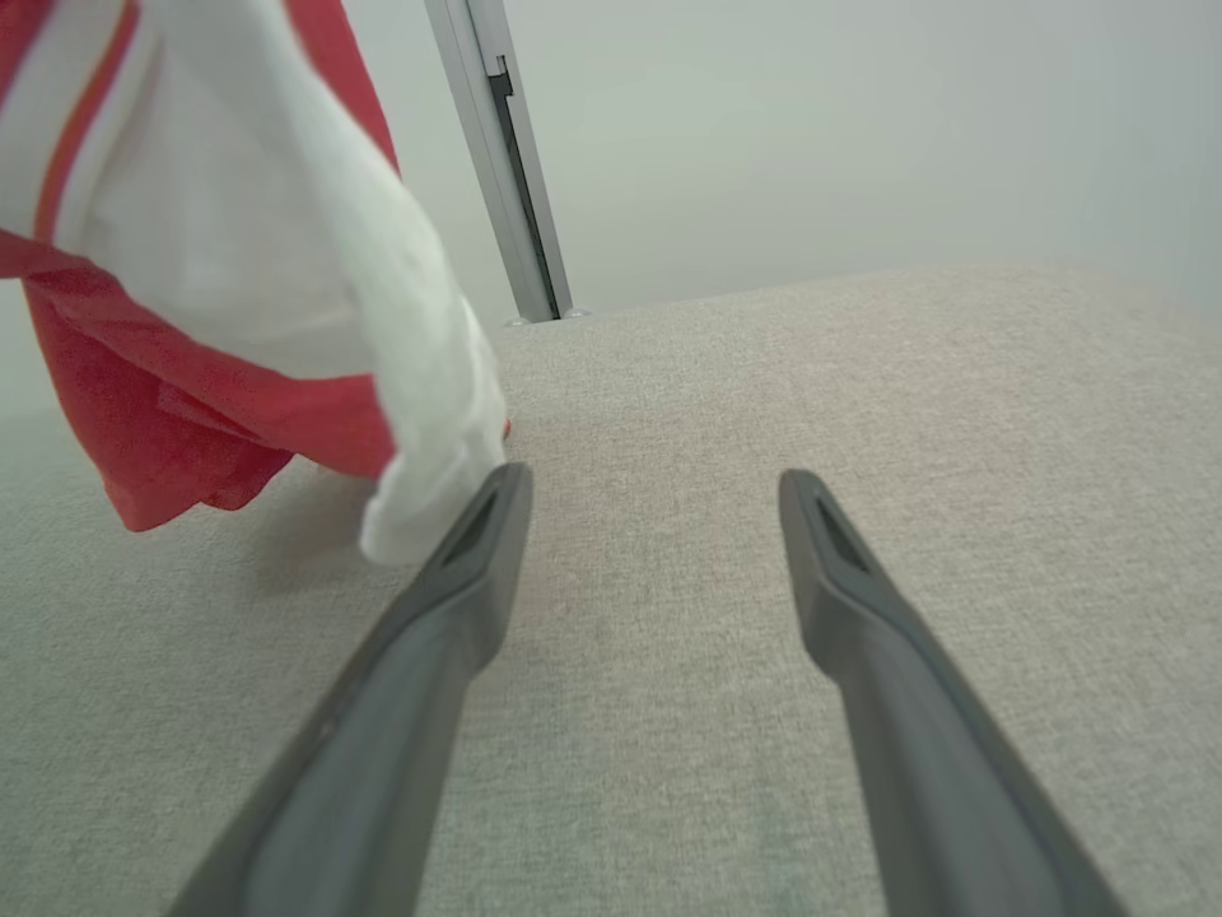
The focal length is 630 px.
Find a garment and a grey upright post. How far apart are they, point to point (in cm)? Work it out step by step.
Garment: at (195, 255), depth ≈ 11.1 cm
Grey upright post: at (500, 166), depth ≈ 64.5 cm
Offset across the image ≈ 27.3 cm
Depth offset = 64.5 − 11.1 = 53.4 cm
Distance = √(offset across the image² + depth offset²) = √(27.3² + 53.4²) = 60.0 cm
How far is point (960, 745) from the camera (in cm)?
6.2
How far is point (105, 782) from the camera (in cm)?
18.5
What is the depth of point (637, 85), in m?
0.597
